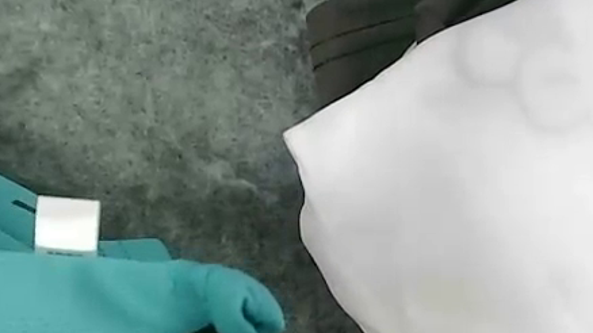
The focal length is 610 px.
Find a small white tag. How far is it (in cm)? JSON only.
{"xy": [68, 222], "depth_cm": 16.3}
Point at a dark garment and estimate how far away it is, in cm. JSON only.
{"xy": [360, 33], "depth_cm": 19.9}
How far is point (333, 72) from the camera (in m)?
0.199
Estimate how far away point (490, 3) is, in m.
0.192
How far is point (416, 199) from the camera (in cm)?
17.0
